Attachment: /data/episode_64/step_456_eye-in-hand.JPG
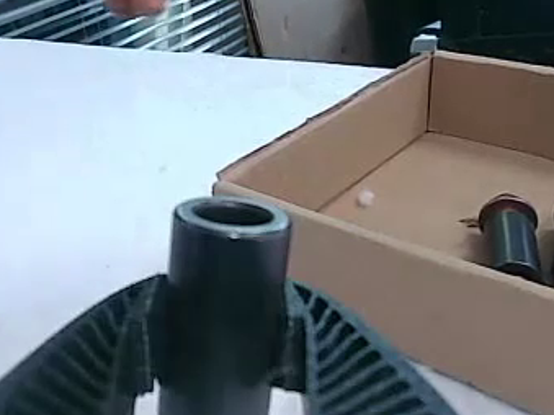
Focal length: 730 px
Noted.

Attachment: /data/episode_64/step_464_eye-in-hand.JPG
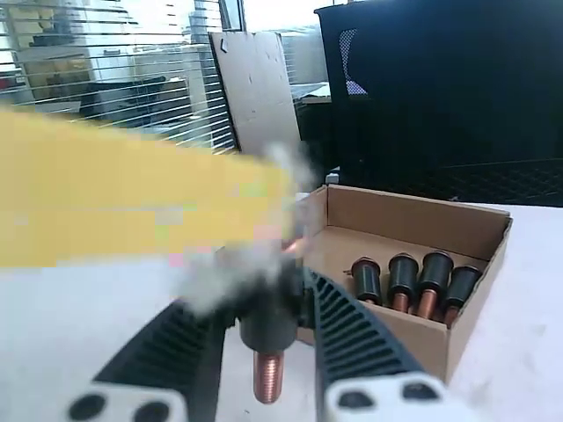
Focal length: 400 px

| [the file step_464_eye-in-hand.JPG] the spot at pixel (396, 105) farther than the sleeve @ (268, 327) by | 0.584 m. |
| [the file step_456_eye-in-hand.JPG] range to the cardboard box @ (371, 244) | 0.230 m. |
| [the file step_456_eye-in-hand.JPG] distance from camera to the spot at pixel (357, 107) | 0.341 m. |
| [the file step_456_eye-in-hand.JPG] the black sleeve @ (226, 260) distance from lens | 0.117 m. |
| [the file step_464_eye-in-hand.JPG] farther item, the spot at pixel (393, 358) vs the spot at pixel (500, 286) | The spot at pixel (500, 286). |
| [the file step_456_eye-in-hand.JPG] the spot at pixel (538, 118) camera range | 0.335 m. |
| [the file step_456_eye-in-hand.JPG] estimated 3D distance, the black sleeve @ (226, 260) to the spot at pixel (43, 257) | 0.233 m. |
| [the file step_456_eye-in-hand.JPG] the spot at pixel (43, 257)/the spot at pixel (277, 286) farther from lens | The spot at pixel (43, 257). |
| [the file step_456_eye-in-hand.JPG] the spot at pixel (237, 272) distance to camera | 0.117 m. |
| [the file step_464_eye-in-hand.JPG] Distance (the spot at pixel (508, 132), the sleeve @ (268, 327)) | 0.668 m. |
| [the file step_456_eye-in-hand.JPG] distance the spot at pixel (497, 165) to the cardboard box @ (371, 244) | 0.140 m. |
